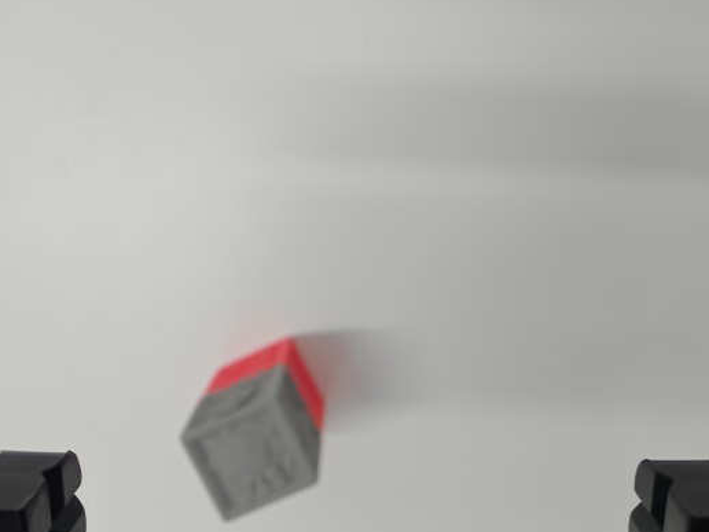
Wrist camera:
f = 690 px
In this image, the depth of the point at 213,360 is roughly 460mm.
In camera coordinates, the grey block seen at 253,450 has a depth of 359mm.
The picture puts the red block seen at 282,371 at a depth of 390mm.
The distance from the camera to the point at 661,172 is 435mm.
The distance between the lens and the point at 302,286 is 451mm.
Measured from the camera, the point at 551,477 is 474mm away.
